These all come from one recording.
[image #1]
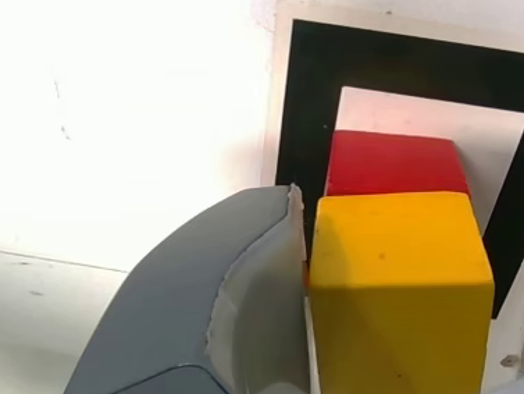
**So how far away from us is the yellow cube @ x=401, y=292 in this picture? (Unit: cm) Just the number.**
11.5

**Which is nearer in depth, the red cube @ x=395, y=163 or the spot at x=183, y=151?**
red cube @ x=395, y=163

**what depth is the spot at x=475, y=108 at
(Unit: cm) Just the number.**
17.4

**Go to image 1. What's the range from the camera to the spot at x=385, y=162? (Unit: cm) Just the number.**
16.5

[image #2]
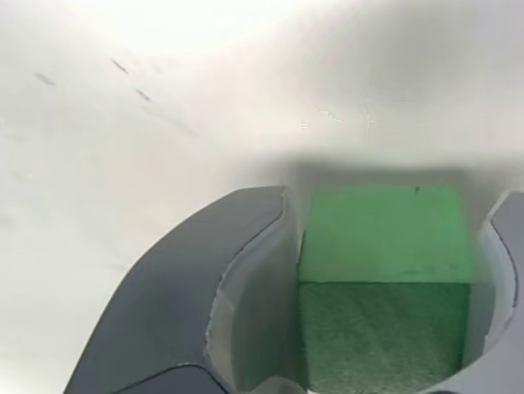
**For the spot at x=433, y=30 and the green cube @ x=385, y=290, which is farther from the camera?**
spot at x=433, y=30

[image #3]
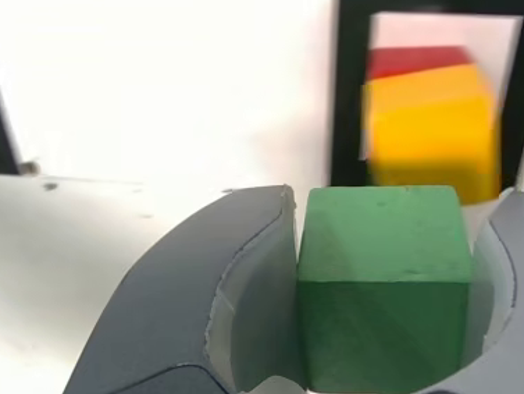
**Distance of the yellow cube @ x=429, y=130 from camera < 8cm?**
no

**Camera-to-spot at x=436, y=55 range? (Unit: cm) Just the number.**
23.1

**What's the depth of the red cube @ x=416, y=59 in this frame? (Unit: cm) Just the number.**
22.8

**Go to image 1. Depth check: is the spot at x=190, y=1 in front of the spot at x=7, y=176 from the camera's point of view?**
yes

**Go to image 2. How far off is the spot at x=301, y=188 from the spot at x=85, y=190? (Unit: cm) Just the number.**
8.1

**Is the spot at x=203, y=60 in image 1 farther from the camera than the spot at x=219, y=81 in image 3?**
no

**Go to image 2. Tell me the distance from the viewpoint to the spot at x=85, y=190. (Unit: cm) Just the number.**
20.7

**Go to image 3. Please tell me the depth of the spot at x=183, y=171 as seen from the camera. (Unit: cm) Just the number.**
29.5

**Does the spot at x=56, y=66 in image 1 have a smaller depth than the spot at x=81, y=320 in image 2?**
yes

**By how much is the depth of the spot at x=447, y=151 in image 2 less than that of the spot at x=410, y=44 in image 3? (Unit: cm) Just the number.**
7.4

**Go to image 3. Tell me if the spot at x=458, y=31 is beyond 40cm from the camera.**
no

